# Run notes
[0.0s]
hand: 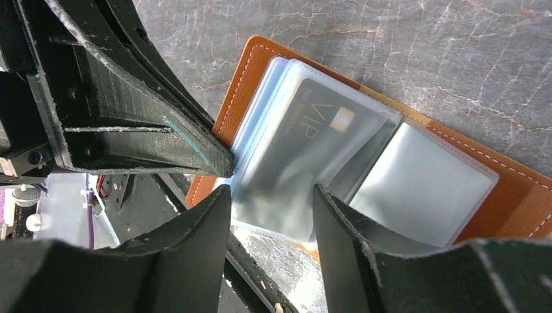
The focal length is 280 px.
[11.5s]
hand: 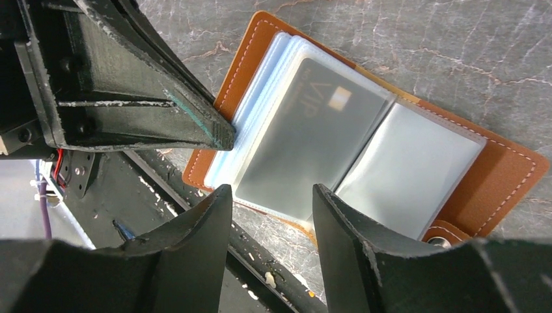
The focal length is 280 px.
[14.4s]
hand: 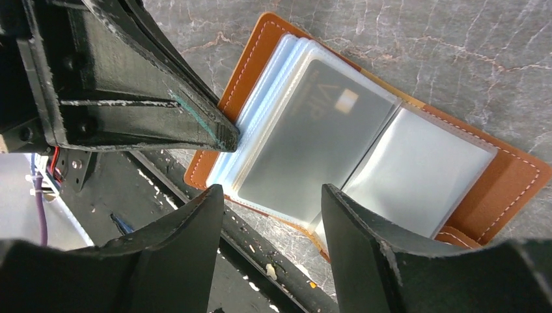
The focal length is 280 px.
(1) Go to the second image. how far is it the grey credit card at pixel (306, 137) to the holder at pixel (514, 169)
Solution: 3.6 inches
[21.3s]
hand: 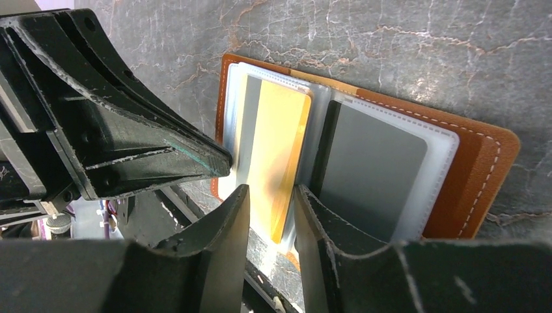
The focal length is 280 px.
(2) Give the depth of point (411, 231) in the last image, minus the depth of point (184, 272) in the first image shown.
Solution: 1.4 inches
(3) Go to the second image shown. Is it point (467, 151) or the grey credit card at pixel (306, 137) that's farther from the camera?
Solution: The grey credit card at pixel (306, 137)
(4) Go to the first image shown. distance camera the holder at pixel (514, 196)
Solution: 4.3 inches
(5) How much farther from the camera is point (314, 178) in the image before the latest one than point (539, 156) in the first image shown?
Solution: 1.8 inches
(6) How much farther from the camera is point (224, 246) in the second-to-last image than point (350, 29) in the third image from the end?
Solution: 2.4 inches
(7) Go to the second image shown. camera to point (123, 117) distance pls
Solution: 5.6 inches
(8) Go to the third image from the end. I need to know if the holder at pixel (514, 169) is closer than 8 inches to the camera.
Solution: Yes
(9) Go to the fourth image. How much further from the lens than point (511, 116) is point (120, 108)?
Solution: 2.2 inches
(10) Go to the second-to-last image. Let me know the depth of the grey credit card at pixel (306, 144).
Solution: 5.7 inches
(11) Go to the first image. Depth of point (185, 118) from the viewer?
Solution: 5.2 inches
